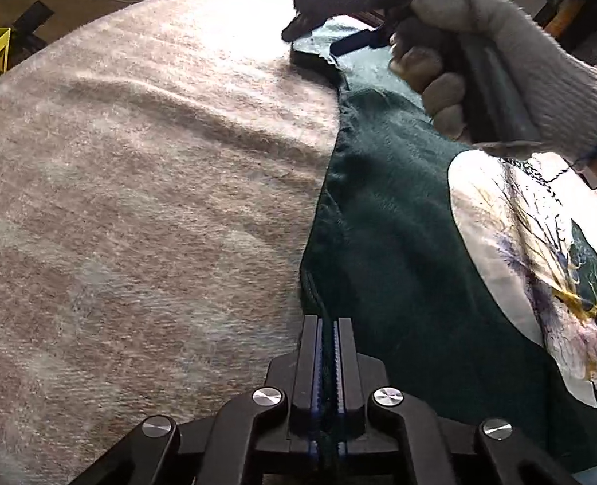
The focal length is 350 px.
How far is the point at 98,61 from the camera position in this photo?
0.197 m

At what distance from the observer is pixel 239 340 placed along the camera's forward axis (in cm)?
12.3

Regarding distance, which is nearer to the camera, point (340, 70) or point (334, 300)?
point (334, 300)

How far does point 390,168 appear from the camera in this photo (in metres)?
0.220

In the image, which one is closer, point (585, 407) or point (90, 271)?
point (90, 271)

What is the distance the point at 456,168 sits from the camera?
264 mm

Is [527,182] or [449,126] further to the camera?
[527,182]

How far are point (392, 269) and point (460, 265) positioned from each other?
5.2 centimetres

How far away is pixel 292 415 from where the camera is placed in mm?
74

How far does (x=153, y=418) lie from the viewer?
0.067 m

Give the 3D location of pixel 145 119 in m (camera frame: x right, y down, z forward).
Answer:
(-0.087, -0.068, 0.177)

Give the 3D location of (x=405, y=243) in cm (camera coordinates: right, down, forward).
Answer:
(5.6, 0.1, 17.9)

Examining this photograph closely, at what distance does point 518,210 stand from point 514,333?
0.503 feet

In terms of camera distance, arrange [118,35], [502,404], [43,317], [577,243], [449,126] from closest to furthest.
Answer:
1. [43,317]
2. [502,404]
3. [449,126]
4. [118,35]
5. [577,243]

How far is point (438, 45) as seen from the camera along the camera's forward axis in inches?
6.51

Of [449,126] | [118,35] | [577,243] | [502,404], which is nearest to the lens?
[502,404]

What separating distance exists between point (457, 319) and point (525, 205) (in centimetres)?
20.5

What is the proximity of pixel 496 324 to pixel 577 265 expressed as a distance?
20.1 cm

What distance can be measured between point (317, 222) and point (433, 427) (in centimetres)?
11.8

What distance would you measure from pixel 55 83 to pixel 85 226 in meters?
0.124

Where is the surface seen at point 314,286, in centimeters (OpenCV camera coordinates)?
(0.7, 1.8, 14.6)

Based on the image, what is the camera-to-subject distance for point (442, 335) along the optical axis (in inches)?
5.84

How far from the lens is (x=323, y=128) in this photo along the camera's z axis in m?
0.230
